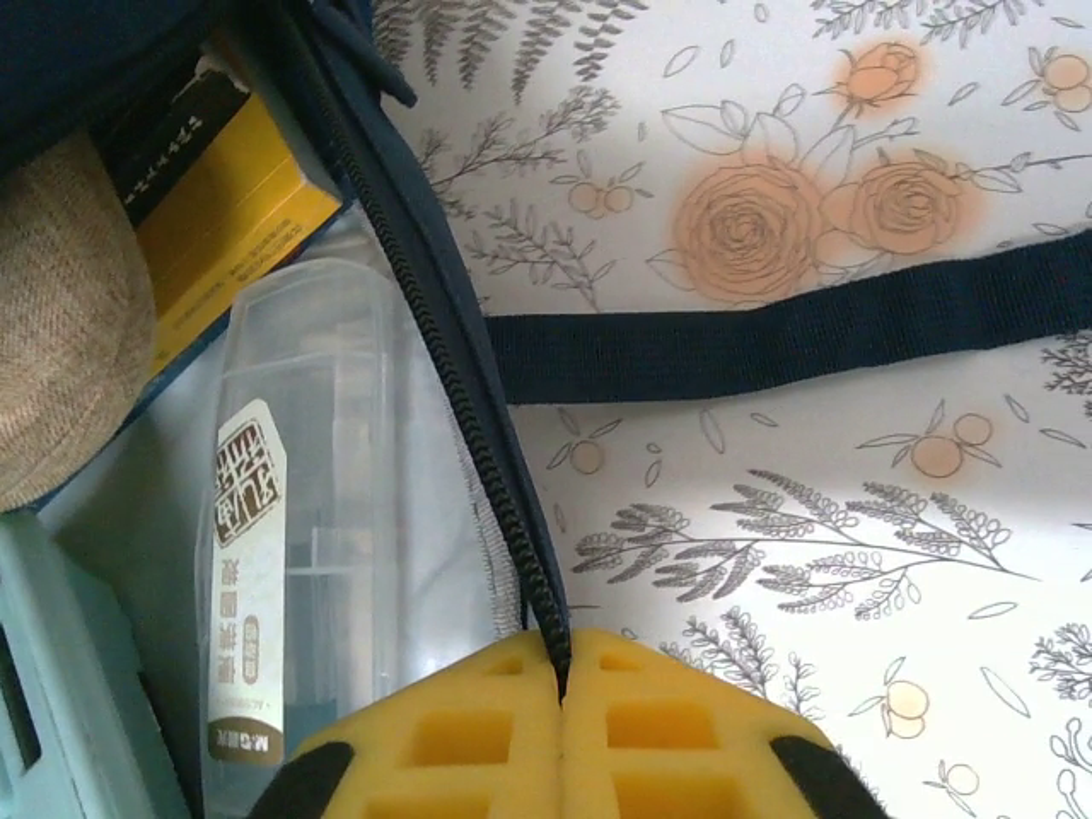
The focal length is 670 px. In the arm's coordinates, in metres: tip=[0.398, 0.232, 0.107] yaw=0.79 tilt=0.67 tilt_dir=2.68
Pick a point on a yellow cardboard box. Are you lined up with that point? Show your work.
Yellow cardboard box: at (222, 222)
Going straight down, the gripper lands at: (635, 603)
Gap right in the image ≈ -0.095 m
Gap up in the image ≈ 0.097 m
Image right, in the arm's axes = (cos(yaw), sin(yaw)) = (cos(0.79), sin(0.79)) = (0.704, 0.710)
Image up, in the arm's axes = (-sin(yaw), cos(yaw)) = (-0.710, 0.704)
Move = gap right * image right + gap up * image up = -0.095 * (0.704, 0.710) + 0.097 * (-0.710, 0.704) = (-0.136, 0.001) m
New position = tip + move = (0.398, 0.232) + (-0.136, 0.001) = (0.262, 0.233) m
Distance to move = sqrt((-0.136)^2 + 0.001^2) = 0.136 m
Lined up (within 0.02 m)? 0.136 >= 0.02, so no
